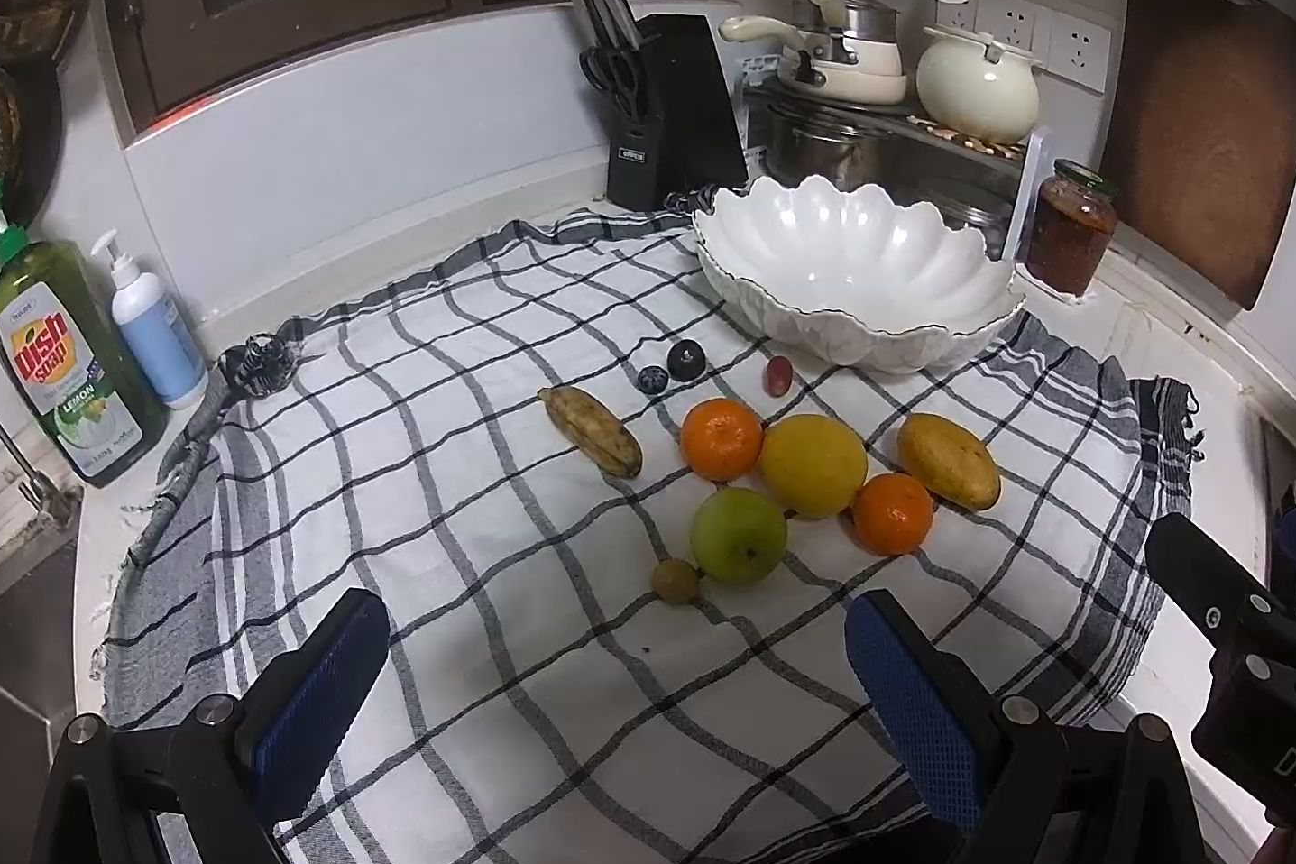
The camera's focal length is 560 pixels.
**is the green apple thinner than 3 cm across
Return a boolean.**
False

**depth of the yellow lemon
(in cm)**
28.0

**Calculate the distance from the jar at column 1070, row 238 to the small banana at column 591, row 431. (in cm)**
57.0

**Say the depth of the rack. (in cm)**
48.6

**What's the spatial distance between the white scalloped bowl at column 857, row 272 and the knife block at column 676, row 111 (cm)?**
25.9

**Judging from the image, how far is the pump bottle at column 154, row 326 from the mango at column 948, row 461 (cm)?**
62.4

